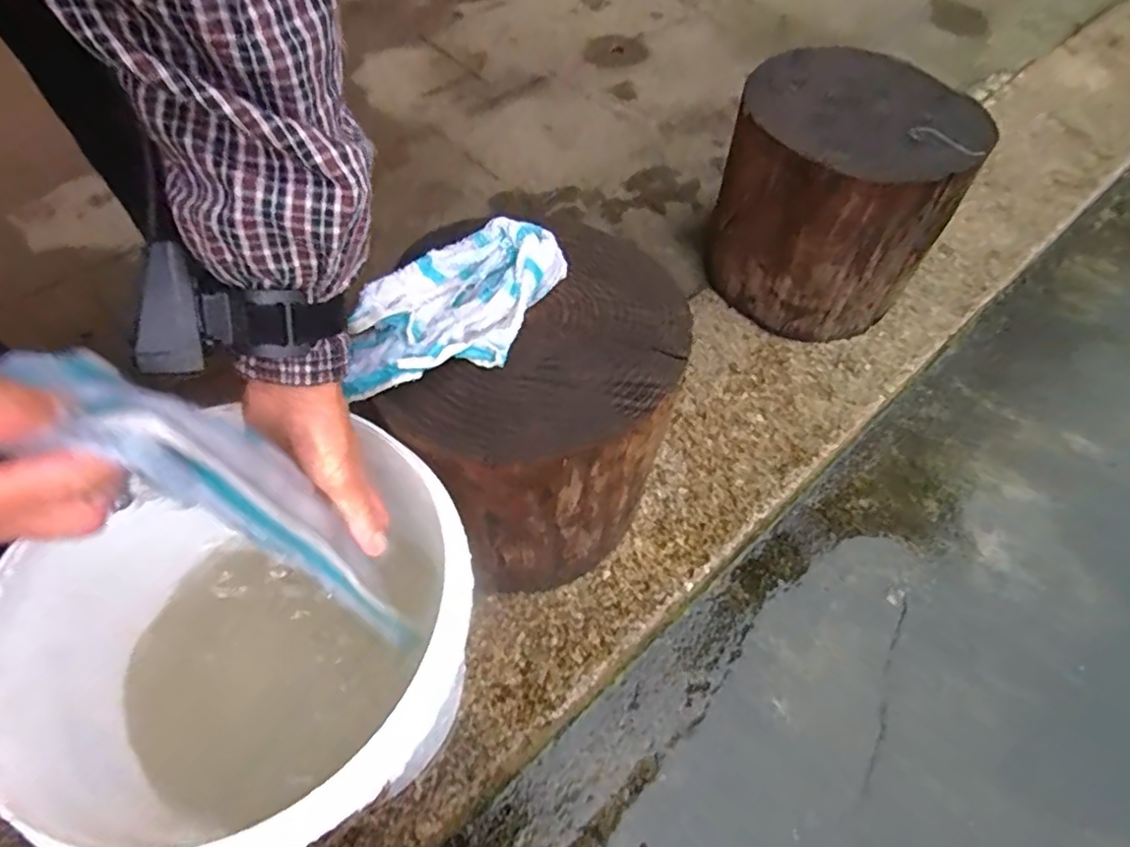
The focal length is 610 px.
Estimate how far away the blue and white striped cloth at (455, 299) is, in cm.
45.0
